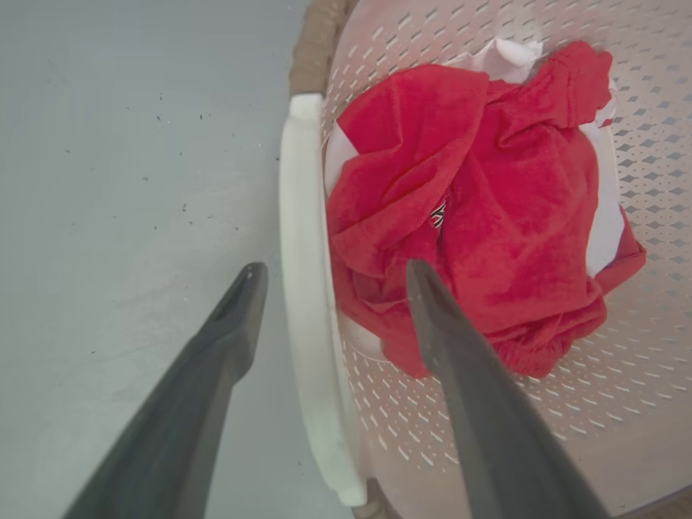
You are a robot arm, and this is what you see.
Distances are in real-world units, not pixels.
What distance separates the spot at <509, 94> from the spot at <553, 321>? 0.145 metres
distance camera the spot at <571, 319> 0.222 metres
I'd like the distance from the camera to the spot at <509, 94>. 0.220 metres
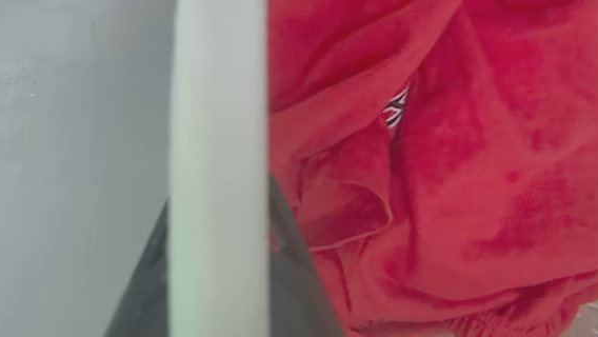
What distance separates the spot at <353, 153> from the spot at <373, 115>? 0.018 metres
distance camera the spot at <416, 172> 0.226 metres
I'd like the distance from the camera to the spot at <373, 115>. 0.220 metres
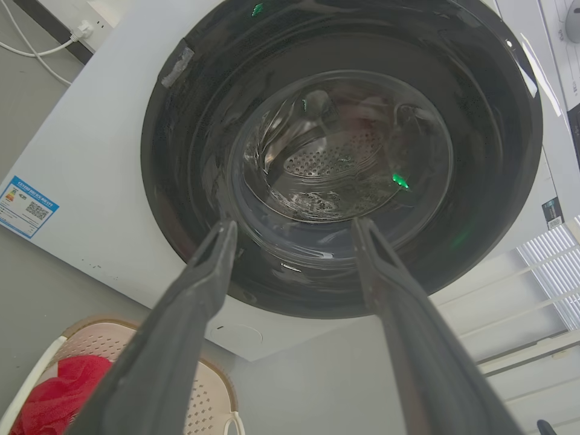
What distance separates the spot at <330, 151> from the spot at <313, 290>? 0.244 metres
distance camera the spot at <555, 68> 0.343 metres
I'd like the distance from the camera to the spot at <252, 60>. 0.308 metres
